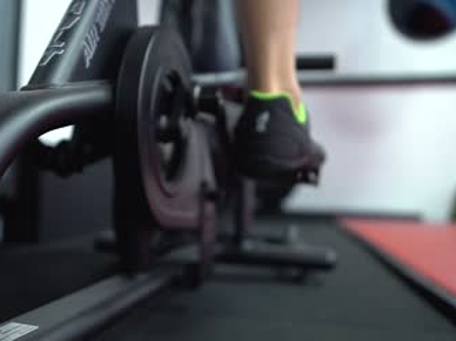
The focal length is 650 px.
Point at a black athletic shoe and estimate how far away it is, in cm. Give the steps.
Location: (276, 140)
Opposite edges: (243, 113), (316, 176)
Apparent span = √((316 − 243)² + (176 − 113)²) = 96 px
Real span ≈ 14.8 cm
Distance = focal length × real span ÷ apparent span = 650 × 14.8 ÷ 96 = 100.2 cm
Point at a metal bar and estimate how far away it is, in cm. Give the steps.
Location: (281, 256)
Opposite edges: (218, 255), (336, 257)
Apparent span = √((336 − 218)² + (257 − 255)²) = 118 px
Real span ≈ 23.3 cm
Distance = focal length × real span ÷ apparent span = 650 × 23.3 ÷ 118 = 128.3 cm
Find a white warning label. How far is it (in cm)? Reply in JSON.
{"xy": [3, 334], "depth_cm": 72.5}
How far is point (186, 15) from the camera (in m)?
1.295
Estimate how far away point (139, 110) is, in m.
0.849
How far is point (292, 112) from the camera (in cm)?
99.3
